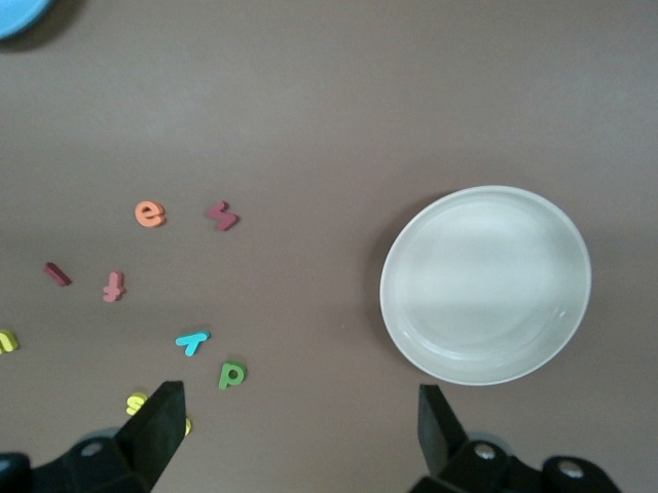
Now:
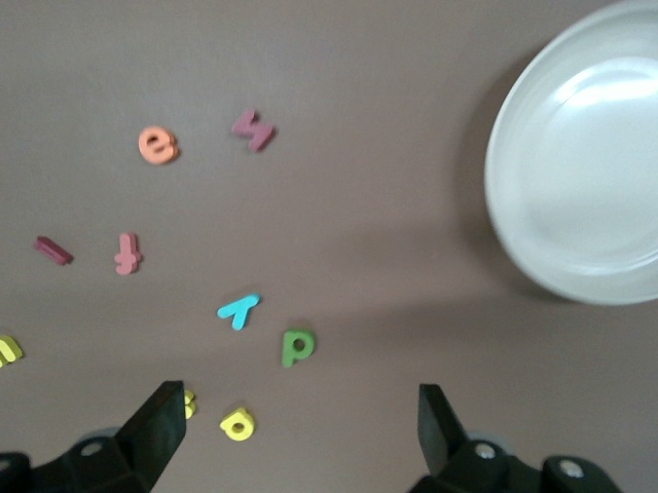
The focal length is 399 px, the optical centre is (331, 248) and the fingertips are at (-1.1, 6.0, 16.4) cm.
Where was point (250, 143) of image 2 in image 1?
[219, 224]
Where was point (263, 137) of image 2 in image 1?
[229, 221]
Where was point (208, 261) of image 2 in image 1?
[174, 302]
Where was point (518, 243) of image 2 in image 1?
[397, 330]
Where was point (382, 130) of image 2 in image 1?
[317, 232]
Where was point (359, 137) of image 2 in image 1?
[299, 233]
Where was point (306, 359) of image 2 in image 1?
[237, 386]
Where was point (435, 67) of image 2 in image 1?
[361, 194]
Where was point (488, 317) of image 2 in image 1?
[376, 377]
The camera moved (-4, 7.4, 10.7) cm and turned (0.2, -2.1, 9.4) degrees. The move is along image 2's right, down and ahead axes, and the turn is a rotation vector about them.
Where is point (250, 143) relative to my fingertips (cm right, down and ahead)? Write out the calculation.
Match in image 1: (219, 224)
Lens distortion: small
With the camera's turn undone = (219, 224) rotated by (-0.2, 2.1, -9.4) degrees = (232, 243)
Shift in y = 243 - 143 = 100 px
Pixels from centre = 243 - 248 = -5 px
Depth = (focal length · move down - pixels from centre · move ahead) / shift = (399 · 7.4 - (-5) · 10.7) / 100 = (2952.6 - (-53.5)) / 100 = 3006.1 / 100 = 30.1 cm
Right of the camera = (x - centre x) · depth / focal length = (250 - 331) · 30.1 / 399 = -6.1 cm
Down from the camera = (y - centre y) · depth / focal length = (143 - 248) · 30.1 / 399 = -7.9 cm
Offset = (right, down, depth) - fingertips = (-6.1, -7.9, 30.1) - (-1.1, 6.0, 16.4) = (-5.0, -13.9, 13.7) cm
If I closed now, would that point be between the fingertips? no
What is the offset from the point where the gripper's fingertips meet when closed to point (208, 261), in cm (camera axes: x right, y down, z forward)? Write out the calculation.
Match in image 1: (174, 302)
Lens distortion: small
With the camera's turn undone = (174, 302) rotated by (-0.2, 2.1, -9.4) degrees = (201, 326)
Shift in y = 326 - 261 = 65 px
Pixels from centre = 326 - 248 = 78 px
Depth = (focal length · move down - pixels from centre · move ahead) / shift = (399 · 7.4 - 78 · 10.7) / 65 = (2952.6 - 834.6) / 65 = 2118 / 65 = 32.6 cm
Right of the camera = (x - centre x) · depth / focal length = (208 - 331) · 32.6 / 399 = -10.0 cm
Down from the camera = (y - centre y) · depth / focal length = (261 - 248) · 32.6 / 399 = 1.1 cm
Offset = (right, down, depth) - fingertips = (-10.0, 1.1, 32.6) - (-1.1, 6.0, 16.4) = (-8.9, -4.9, 16.2) cm
If I closed now, would that point be between the fingertips? no
